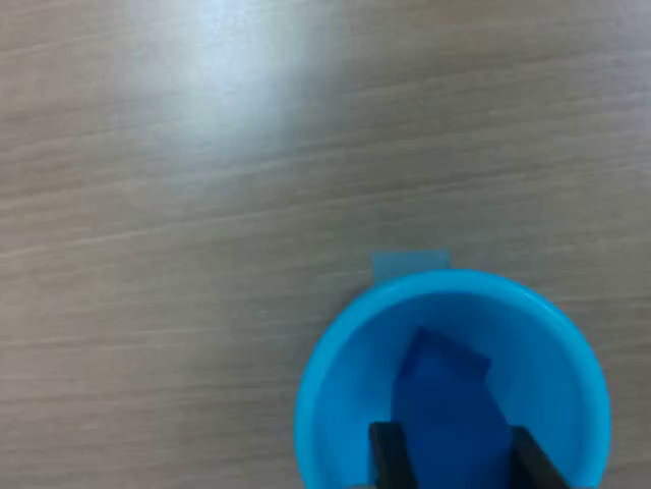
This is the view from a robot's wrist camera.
Query: How far are the spot at pixel (48, 438) and the spot at pixel (282, 261) from each other in mm? Digits only.
Result: 129
Query: Depth of the spot at pixel (122, 459) from the viewer in mm? Digits only.
Result: 277
Query: How far would I have to move to get from the spot at pixel (181, 468) to the spot at pixel (122, 459) in a straight line in mm? Digits only.
Result: 26
Query: Please tell me the depth of the spot at pixel (181, 468) as seen from the camera. Give it in mm. Digits only.
Result: 276
Query: Distance of the spot at pixel (48, 438) from the lens in mm? Digits only.
Result: 277
Query: How much distance separates the camera from the spot at pixel (454, 317) in mm? Digits only.
Result: 263
Query: From this vantage point, how far off is the spot at pixel (246, 26) in mm? Digits only.
Result: 264
